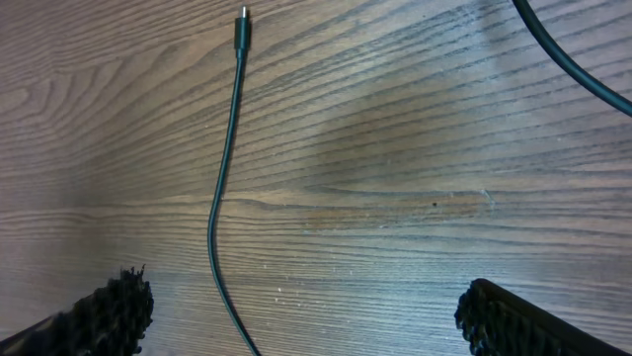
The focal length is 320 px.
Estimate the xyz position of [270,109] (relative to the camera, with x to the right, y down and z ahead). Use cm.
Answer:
(-3.1, -4.8, 22.8)

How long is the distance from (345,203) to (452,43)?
4.70 inches

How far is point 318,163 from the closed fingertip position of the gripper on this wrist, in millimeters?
138

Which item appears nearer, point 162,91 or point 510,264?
point 510,264

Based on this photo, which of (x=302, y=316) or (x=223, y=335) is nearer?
(x=302, y=316)

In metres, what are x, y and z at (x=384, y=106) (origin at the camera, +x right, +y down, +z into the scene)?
(0.045, -0.044, 0.202)

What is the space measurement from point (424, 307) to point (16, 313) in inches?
19.96

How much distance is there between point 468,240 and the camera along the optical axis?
8.03 inches

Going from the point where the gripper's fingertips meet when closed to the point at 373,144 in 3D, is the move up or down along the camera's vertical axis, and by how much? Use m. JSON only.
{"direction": "up", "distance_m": 0.056}

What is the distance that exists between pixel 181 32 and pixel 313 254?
0.19 m

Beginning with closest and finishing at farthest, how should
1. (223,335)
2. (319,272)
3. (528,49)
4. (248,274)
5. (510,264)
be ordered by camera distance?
(528,49) < (510,264) < (319,272) < (248,274) < (223,335)

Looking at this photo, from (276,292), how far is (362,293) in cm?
7.3

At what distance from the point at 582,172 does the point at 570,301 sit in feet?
0.26

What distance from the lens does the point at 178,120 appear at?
25.7cm

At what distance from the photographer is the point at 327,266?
24.3 cm

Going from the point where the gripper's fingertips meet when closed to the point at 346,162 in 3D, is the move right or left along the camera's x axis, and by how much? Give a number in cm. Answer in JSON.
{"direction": "right", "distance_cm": 2.3}

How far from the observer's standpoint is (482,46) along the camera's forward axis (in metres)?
0.18

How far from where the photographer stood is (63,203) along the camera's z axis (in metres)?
0.33

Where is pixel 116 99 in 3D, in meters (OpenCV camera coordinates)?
(-0.170, -0.066, 0.274)

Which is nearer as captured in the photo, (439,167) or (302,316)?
(439,167)

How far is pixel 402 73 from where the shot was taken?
194 mm

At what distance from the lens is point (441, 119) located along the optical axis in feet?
0.63

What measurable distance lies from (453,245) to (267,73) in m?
0.17

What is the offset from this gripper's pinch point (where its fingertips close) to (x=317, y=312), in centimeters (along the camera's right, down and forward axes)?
(0.4, 7.5, 16.2)

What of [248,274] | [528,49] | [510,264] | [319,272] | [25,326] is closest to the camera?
[528,49]

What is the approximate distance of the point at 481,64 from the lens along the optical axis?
0.18 metres

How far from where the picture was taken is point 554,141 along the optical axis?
17.6cm
